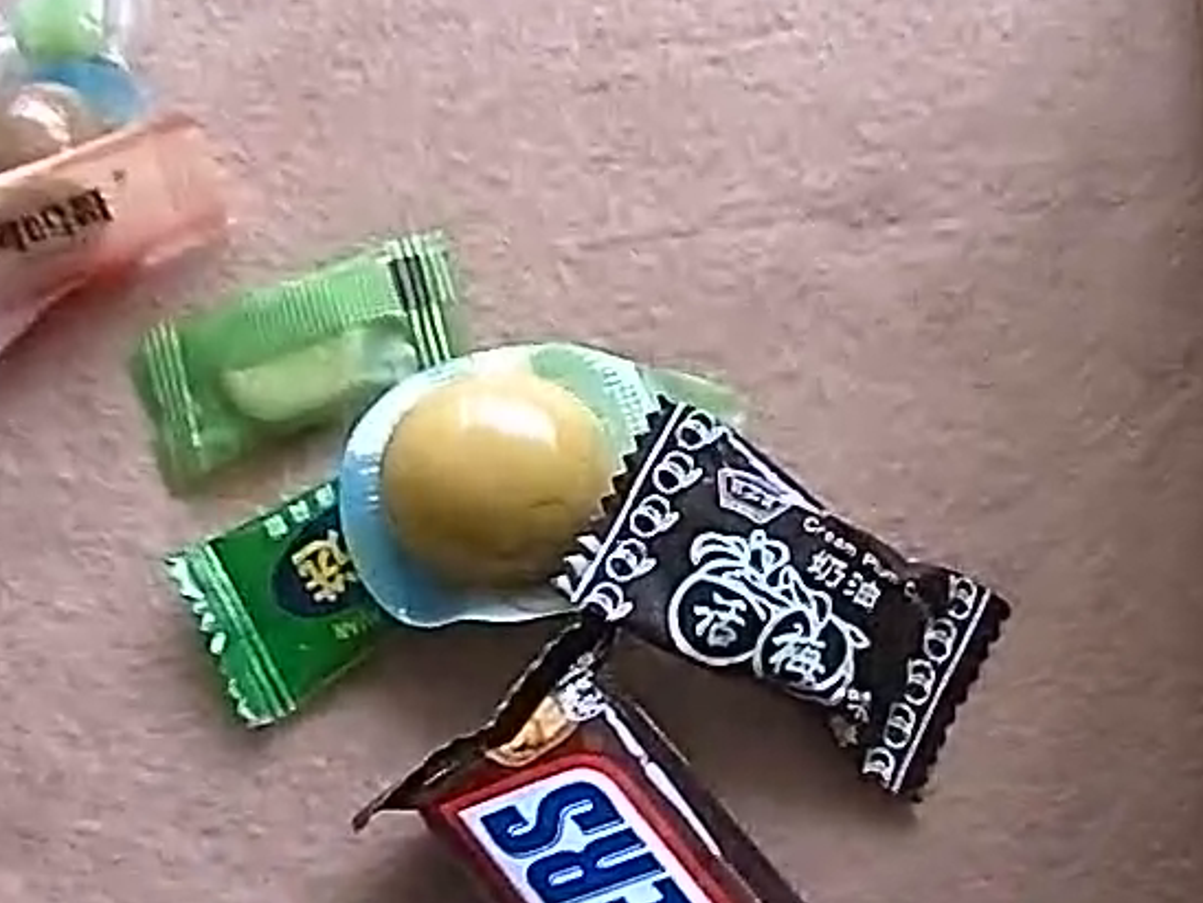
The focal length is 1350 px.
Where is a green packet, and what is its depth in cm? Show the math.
Position in the image: (297, 354)
Edge pixels: (147, 415), (460, 300)
Span in the image = √((460 - 147)² + (415 - 300)²) = 333 px
Real span ≈ 4.7 cm
Depth = focal length · real span / span in the image = 1350 · 4.7 / 333 = 19.1 cm
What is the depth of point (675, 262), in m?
0.179
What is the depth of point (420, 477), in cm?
16.2
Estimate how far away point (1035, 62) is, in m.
0.175
